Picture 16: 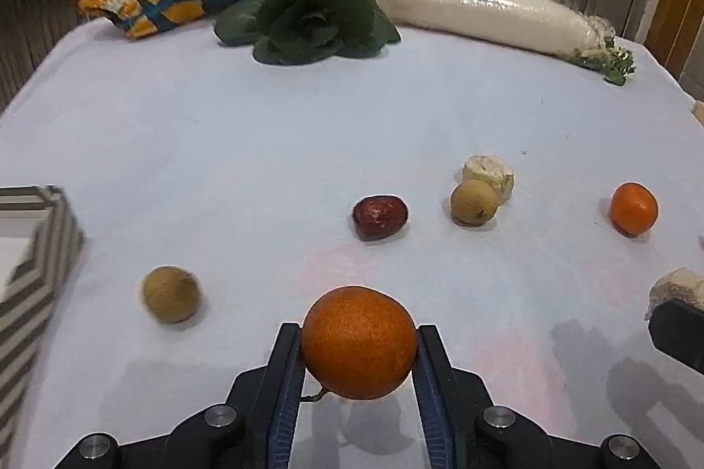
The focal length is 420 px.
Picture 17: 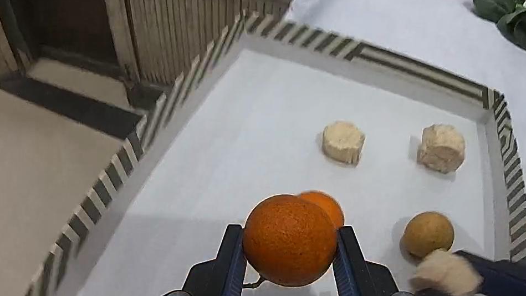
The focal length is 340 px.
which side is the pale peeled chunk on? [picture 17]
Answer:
right
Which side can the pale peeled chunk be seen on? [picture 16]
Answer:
right
